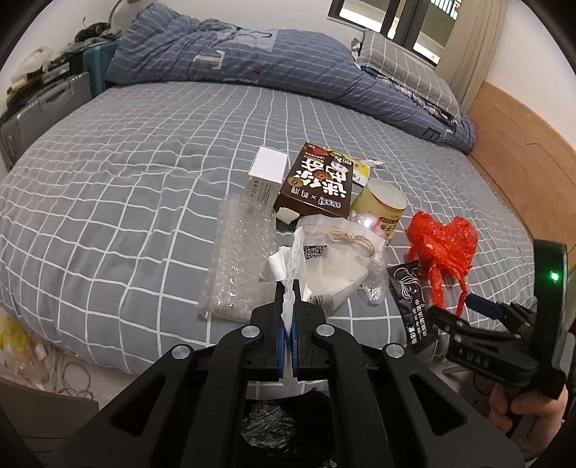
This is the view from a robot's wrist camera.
Which one is more distant from the lens: the brown box at (317, 184) or the white box at (265, 176)?
(A) the white box (B) the brown box
B

Which is farther from the spot the photo was taken from, the crumpled white tissue at (284, 261) or the red bag at (443, 245)?
(A) the crumpled white tissue (B) the red bag
B

Would you say the spot at (129, 135) sits under 20 centimeters away from the camera?
(A) No (B) Yes
A

Please determine how far apart the grey checked bed at (126, 202) and the brown box at (317, 184) are.
(A) 241 centimeters (B) 115 centimeters (C) 26 centimeters (D) 55 centimeters
C

What distance separates the white box at (265, 176) from the red bag at (443, 245)?
(A) 27 centimeters (B) 15 centimeters
A

Can you tell how far the twine-tied paper pouch at (338, 256) is from the camera?
(A) 7 centimeters (B) 12 centimeters (C) 20 centimeters
C

Figure out the depth difference between the spot at (152, 121) and the closer grey checked bed at (126, 202)
(A) 17 centimeters (B) 9 centimeters
A

